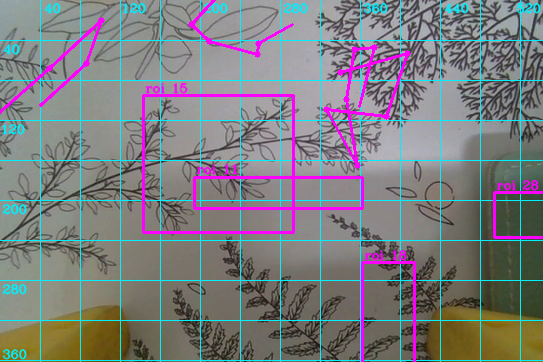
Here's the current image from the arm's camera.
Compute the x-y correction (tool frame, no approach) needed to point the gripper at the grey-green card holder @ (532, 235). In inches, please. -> right 2.1 inches, up 1.1 inches
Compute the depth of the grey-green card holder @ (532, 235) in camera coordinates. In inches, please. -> 3.2 inches
